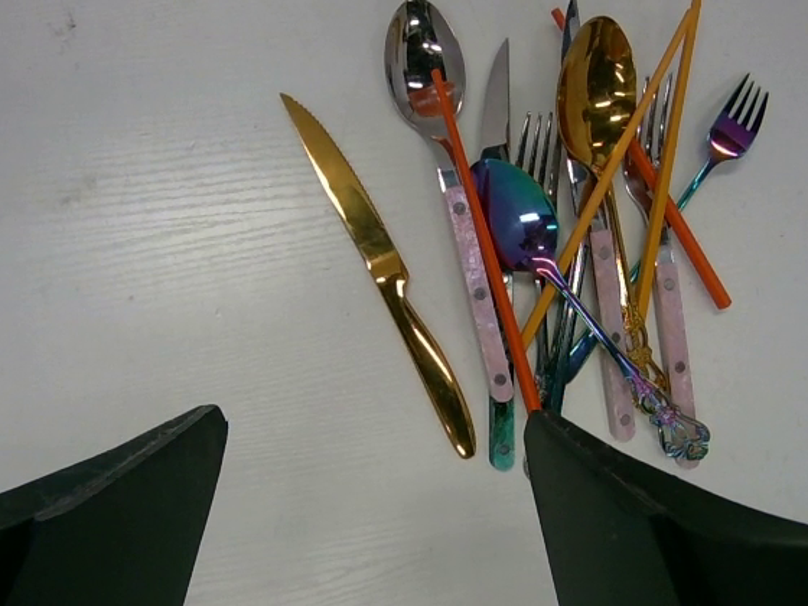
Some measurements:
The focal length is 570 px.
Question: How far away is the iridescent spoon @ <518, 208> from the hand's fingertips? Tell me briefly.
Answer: roughly 17.9 centimeters

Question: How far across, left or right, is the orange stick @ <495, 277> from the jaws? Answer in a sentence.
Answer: It comes to 5.7 centimeters right.

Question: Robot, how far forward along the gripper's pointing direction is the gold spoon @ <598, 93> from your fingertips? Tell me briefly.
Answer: 18.0 centimeters.

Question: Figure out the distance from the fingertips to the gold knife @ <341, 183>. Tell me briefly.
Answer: 18.6 centimeters from the fingertips.

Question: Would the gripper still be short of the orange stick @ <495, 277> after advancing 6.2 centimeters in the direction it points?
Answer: yes

